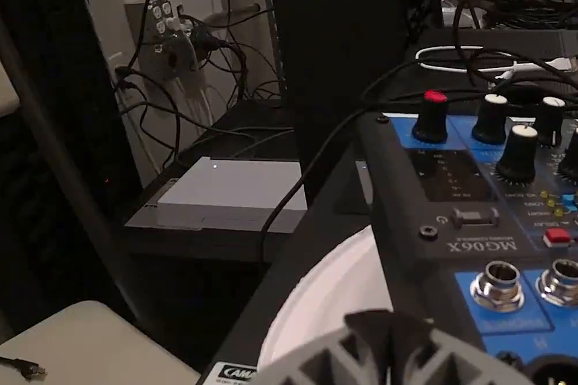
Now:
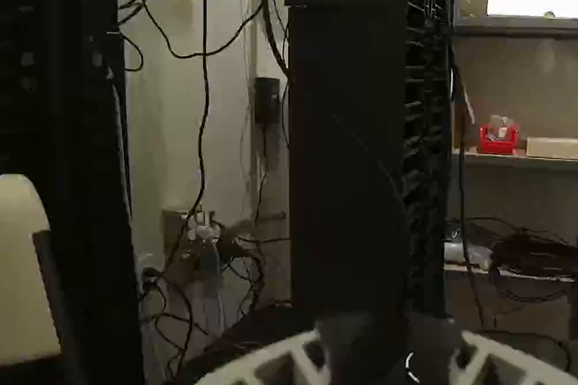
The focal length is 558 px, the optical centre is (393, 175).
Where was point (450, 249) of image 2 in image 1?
[445, 11]
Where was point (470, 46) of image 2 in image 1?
out of view
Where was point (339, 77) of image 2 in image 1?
out of view
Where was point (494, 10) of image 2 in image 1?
out of view
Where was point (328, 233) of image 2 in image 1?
out of view
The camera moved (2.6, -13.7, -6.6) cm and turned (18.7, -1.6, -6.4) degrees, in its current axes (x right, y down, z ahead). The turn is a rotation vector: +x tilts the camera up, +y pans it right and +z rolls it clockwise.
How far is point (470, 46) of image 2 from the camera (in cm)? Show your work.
Match in image 1: out of view, so can't triangulate
Estimated depth ≈ 185.2 cm
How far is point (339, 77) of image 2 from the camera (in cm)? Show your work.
Match in image 1: out of view, so can't triangulate
Estimated depth ≈ 62.2 cm
